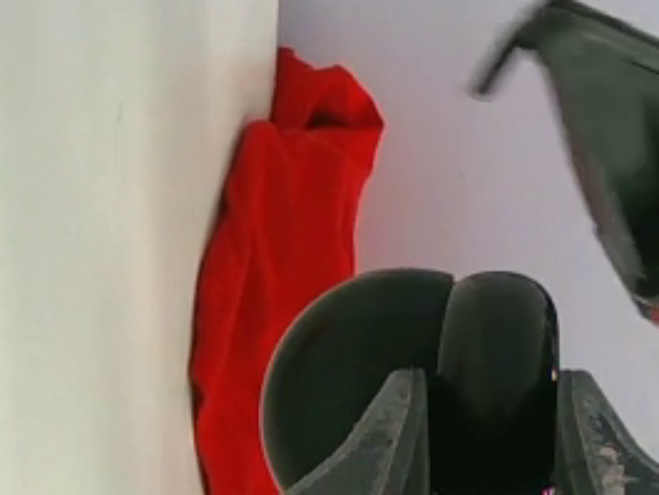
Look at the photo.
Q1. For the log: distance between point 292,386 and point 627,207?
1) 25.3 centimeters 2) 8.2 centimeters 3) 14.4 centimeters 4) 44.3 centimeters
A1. 3) 14.4 centimeters

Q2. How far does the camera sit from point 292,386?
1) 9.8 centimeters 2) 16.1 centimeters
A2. 2) 16.1 centimeters

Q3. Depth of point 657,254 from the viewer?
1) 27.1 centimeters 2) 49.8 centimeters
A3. 1) 27.1 centimeters

